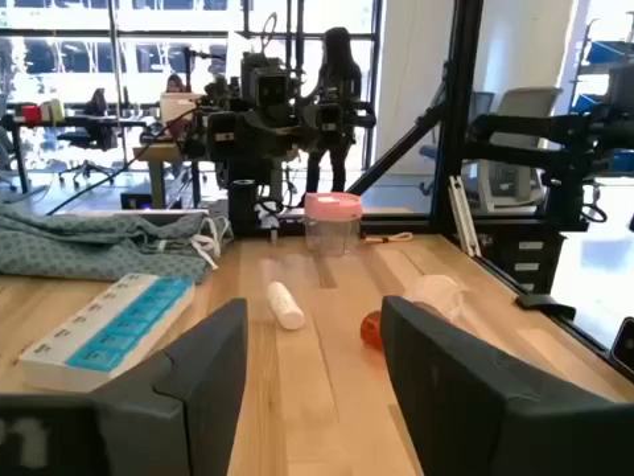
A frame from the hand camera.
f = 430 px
**Estimate the distance that separates the spot at pixel (341, 456) and the spot at pixel (32, 114). Use cm. Round it.**
439 centimeters.

**Estimate the distance that separates the spot at pixel (132, 54) and the spot at pixel (580, 150). Use cm. Round it.**
394 centimeters.

**Estimate the distance that separates the spot at pixel (345, 443) and the spot at pixel (44, 184). Use cm. Round it.**
466 centimeters.

**Do you think the spot at pixel (341, 456) or the spot at pixel (44, 184) is closer to the camera?**
The spot at pixel (341, 456).

**whats closer to the camera the spot at pixel (132, 54) or the spot at pixel (620, 417)**
The spot at pixel (620, 417).

